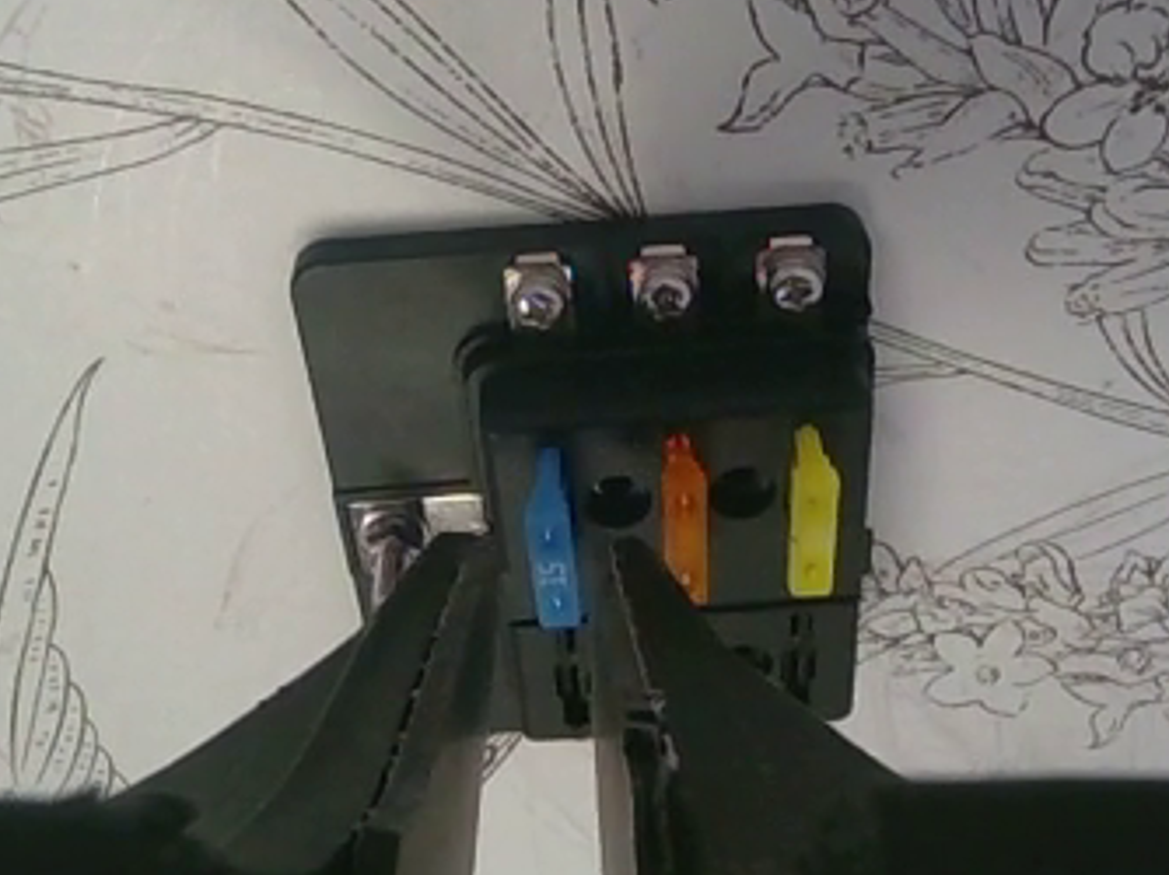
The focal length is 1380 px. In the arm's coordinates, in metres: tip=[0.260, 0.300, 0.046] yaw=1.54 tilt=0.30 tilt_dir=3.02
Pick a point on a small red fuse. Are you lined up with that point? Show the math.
Small red fuse: at (684, 477)
Spot straight below the gripper: (509, 448)
Gap right in the picture ~ 0.021 m
Gap up in the picture ~ -0.004 m
Picture right, in the arm's axes = (cos(yaw), sin(yaw)) = (cos(1.54), sin(1.54)) = (0.031, 1.000)
Picture up, in the arm's axes = (-sin(yaw), cos(yaw)) = (-1.000, 0.031)
Move = gap right * picture right + gap up * picture up = 0.021 * (0.031, 1.000) + (-0.004) * (-1.000, 0.031) = (0.005, 0.021) m
Target = tip + move = (0.260, 0.300) + (0.005, 0.021) = (0.265, 0.321) m
Length of the move = sqrt(0.005**2 + 0.021**2) = 0.022 m
Lined up (within 0.02 m)? 0.022 >= 0.02, so no
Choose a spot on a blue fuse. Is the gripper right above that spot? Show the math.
Blue fuse: at (554, 565)
Spot straight below the gripper: (509, 448)
Gap right in the picture ~ 0.005 m
Gap up in the picture ~ -0.016 m
Picture right, in the arm's axes = (cos(yaw), sin(yaw)) = (cos(1.54), sin(1.54)) = (0.031, 1.000)
Picture up, in the arm's axes = (-sin(yaw), cos(yaw)) = (-1.000, 0.031)
Move = gap right * picture right + gap up * picture up = 0.005 * (0.031, 1.000) + (-0.016) * (-1.000, 0.031) = (0.016, 0.005) m
Target = tip + move = (0.260, 0.300) + (0.016, 0.005) = (0.276, 0.305) m
Length of the move = sqrt(0.016**2 + 0.005**2) = 0.017 m
Lined up (within 0.02 m)? 0.017 < 0.02, so yes
